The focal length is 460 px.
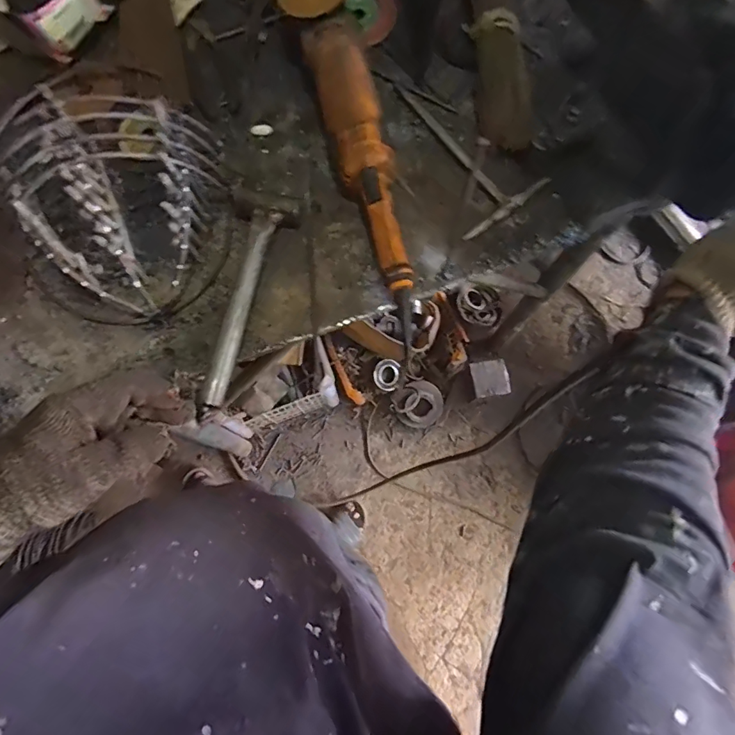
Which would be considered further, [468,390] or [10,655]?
[468,390]

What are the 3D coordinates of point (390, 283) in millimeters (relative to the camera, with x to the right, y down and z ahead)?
(24, -84, 464)

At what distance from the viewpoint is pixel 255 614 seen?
0.290 metres

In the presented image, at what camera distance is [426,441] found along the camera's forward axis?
1.338 m

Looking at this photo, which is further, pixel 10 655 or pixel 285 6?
pixel 285 6

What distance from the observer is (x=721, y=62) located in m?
0.367

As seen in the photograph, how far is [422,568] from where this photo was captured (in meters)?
1.263

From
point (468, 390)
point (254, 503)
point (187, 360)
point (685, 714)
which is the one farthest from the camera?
point (468, 390)

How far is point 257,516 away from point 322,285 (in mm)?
247

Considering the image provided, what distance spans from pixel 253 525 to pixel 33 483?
0.148m

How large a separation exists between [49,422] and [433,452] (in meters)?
1.111

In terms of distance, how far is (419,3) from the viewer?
0.528 metres

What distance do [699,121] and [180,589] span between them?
0.565 m

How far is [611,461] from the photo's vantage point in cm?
31.1

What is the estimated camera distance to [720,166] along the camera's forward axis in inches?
16.44

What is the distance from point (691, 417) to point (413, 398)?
938 millimetres

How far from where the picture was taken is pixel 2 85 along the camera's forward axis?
575mm

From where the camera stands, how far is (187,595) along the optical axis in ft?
0.937

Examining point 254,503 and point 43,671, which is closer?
point 43,671

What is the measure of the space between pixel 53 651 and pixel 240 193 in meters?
0.436

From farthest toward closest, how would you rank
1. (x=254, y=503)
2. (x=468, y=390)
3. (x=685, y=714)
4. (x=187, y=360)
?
(x=468, y=390), (x=187, y=360), (x=254, y=503), (x=685, y=714)

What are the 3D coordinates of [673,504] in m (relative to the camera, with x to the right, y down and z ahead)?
(0.188, 0.084, 0.283)

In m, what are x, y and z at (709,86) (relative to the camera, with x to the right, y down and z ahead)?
(0.289, -0.237, 0.390)
